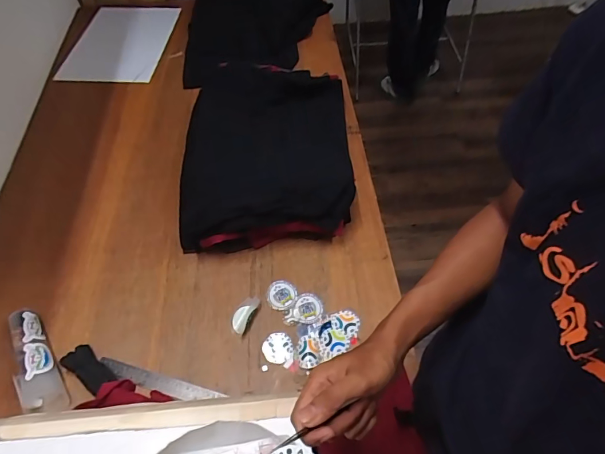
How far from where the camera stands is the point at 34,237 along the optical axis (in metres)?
0.87

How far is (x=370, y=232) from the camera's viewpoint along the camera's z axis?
0.89 metres

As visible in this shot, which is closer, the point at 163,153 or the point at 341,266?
the point at 341,266

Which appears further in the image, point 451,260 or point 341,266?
point 341,266

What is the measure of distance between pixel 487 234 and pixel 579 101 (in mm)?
219

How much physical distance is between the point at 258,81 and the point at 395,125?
132.7 centimetres

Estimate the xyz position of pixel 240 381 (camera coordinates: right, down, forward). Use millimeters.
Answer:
(-110, 275, 712)

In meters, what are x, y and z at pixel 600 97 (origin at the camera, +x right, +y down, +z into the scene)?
(0.196, -0.085, 0.257)

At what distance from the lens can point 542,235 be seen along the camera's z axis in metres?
0.32

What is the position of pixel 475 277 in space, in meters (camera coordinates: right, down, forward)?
(0.199, 0.059, 0.453)

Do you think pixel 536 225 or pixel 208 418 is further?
pixel 208 418

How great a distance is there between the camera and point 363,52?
236.4 centimetres

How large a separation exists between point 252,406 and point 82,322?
43.0 cm

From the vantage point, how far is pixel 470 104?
231.9 centimetres

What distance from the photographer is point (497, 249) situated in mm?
458

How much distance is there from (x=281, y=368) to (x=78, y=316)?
1.339 ft

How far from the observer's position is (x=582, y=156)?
0.877 feet

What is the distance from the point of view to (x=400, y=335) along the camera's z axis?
1.373 feet

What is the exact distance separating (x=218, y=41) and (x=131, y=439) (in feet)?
4.20

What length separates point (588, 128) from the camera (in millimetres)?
265

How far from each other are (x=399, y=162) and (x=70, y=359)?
1690 mm

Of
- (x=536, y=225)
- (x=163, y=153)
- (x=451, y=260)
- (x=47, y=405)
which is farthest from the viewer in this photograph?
(x=163, y=153)

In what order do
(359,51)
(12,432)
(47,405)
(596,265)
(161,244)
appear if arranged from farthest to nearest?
(359,51), (161,244), (47,405), (12,432), (596,265)
